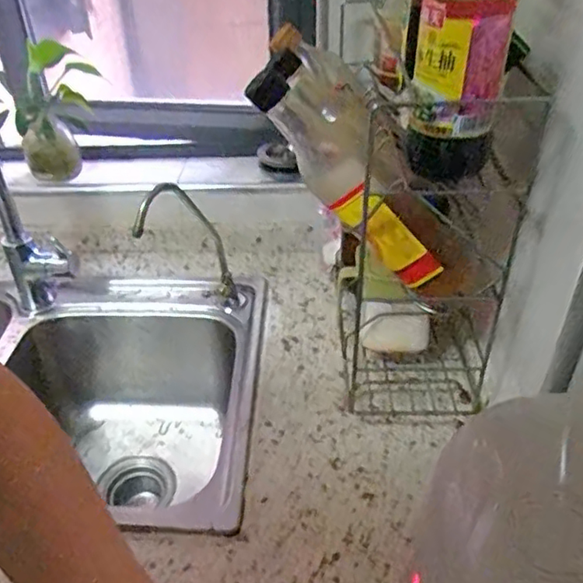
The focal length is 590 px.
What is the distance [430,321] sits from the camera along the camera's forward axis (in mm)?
632

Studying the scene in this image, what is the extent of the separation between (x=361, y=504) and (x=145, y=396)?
443 millimetres

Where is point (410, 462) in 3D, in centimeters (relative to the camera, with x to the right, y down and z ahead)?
(12.0, 17.3, 61.2)

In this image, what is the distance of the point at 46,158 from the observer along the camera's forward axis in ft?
2.90

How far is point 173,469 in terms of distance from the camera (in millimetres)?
854

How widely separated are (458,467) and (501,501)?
3.4 cm

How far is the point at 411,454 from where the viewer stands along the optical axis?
2.038ft

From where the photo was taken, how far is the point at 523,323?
0.62 meters

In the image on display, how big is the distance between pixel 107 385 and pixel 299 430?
1.254 ft

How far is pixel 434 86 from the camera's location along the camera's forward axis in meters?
0.42

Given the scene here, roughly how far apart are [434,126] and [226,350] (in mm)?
485

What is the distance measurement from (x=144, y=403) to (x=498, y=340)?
21.01 inches

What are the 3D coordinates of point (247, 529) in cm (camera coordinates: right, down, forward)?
(-4.1, 22.0, 54.6)

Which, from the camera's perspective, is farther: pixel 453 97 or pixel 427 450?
pixel 427 450

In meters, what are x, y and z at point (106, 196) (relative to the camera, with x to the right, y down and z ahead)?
(-0.282, -0.146, 0.884)

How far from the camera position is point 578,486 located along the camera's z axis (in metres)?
0.39

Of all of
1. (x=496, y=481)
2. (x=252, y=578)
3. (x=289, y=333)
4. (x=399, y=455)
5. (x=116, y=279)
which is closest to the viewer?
(x=496, y=481)

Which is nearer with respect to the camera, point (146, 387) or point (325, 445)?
point (325, 445)

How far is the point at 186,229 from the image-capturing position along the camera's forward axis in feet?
3.02

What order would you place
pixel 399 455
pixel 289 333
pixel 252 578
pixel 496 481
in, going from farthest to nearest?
1. pixel 289 333
2. pixel 399 455
3. pixel 252 578
4. pixel 496 481

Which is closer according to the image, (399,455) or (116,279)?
(399,455)

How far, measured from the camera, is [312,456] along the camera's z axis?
24.18 inches

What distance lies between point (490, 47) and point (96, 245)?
673 millimetres
